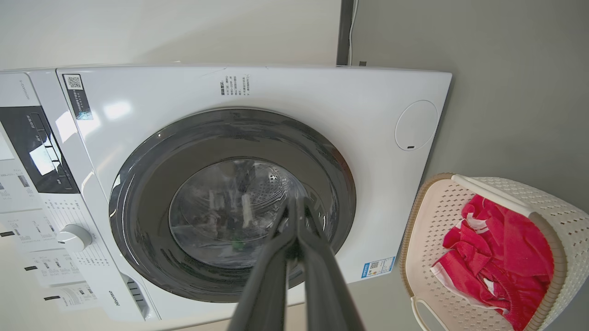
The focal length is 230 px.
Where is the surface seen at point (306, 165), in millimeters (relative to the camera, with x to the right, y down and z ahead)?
(22, -37, 425)

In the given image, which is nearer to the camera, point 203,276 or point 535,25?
point 535,25

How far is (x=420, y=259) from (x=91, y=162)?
62.3cm

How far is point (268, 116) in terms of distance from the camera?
1.222ft

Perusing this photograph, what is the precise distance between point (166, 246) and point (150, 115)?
255mm

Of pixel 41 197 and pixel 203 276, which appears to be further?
pixel 203 276

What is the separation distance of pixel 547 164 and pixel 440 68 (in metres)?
0.264

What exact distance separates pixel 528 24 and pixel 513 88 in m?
0.085

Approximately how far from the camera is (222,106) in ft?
1.218

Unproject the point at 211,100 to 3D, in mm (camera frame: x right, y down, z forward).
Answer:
(-135, -136, 363)

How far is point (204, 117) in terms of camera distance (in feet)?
1.163

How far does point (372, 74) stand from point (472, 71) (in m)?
0.178

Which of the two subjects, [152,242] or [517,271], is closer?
[517,271]

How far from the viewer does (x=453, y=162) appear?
452 millimetres

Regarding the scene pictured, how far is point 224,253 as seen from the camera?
539 mm

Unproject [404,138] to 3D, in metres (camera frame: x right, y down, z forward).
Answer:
(0.224, -0.095, 0.460)

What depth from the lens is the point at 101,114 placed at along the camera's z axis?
1.095 feet

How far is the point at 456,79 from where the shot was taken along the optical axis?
41.8cm

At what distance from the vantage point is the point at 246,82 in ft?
1.187

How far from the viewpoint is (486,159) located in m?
0.384

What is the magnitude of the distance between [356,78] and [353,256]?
43.7cm
